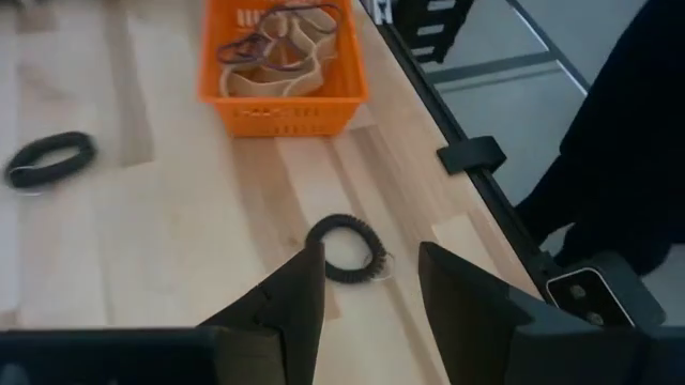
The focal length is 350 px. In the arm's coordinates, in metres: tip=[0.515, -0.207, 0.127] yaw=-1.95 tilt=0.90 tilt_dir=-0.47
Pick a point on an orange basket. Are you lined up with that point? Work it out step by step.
Orange basket: pixel (284, 54)
Where the gripper would land if it went straight down: (338, 331)
Gap right in the picture ≈ -0.051 m
Gap up in the picture ≈ 0.207 m
Picture right, in the arm's axes = (cos(yaw), sin(yaw)) = (cos(-1.95), sin(-1.95)) = (-0.370, -0.929)
Picture up, in the arm's axes = (-sin(yaw), cos(yaw)) = (0.929, -0.370)
Move = gap right × picture right + gap up × picture up = -0.051 × (-0.370, -0.929) + 0.207 × (0.929, -0.370) = (0.211, -0.029) m
Target = tip + move = (0.515, -0.207) + (0.211, -0.029) = (0.726, -0.236) m
Length of the move = √(0.211² + (-0.029)²) = 0.213 m
Lined up (within 0.02 m)? 0.213 ≥ 0.02, so no
